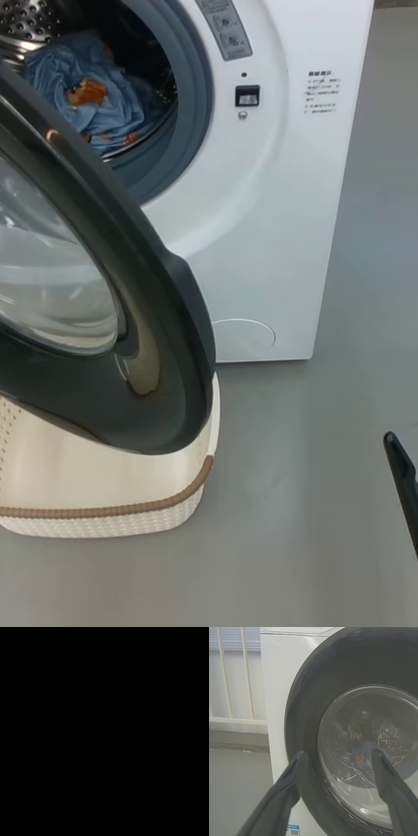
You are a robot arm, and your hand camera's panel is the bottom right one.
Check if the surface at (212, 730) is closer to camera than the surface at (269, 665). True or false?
False
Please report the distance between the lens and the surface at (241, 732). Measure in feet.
4.6 ft
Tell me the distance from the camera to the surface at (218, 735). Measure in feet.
4.6 ft
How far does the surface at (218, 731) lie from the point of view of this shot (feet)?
4.7 ft
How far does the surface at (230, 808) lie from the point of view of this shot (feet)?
2.7 ft
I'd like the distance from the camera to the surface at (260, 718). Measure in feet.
4.0 ft
